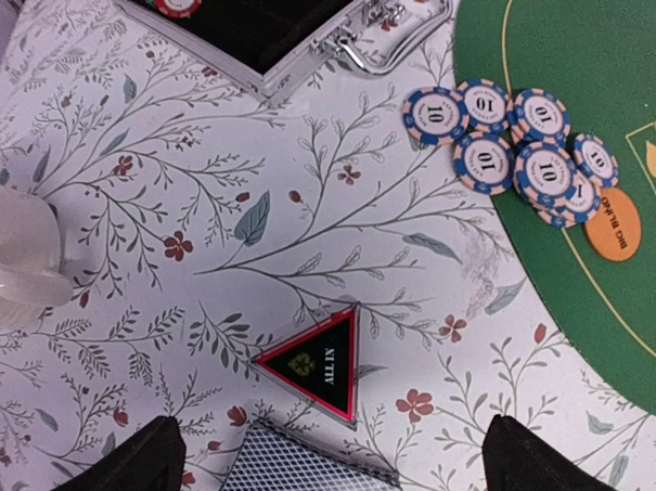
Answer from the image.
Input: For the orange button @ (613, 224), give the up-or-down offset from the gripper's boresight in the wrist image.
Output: Up by 24 millimeters
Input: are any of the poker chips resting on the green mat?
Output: yes, some of the chips are on the green mat.
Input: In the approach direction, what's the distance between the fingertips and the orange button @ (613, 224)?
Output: About 115 millimeters
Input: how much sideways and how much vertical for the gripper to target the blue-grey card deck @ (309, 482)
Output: Left by 12 millimeters; down by 85 millimeters
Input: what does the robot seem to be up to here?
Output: handling or tidying poker game pieces
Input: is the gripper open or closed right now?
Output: it's open
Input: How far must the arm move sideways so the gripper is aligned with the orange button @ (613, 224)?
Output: Right by 175 millimeters
